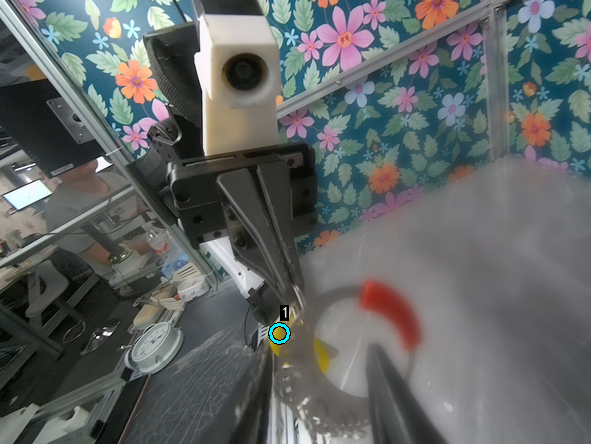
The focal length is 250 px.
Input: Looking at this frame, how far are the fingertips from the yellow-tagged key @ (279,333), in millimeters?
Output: About 35 mm.
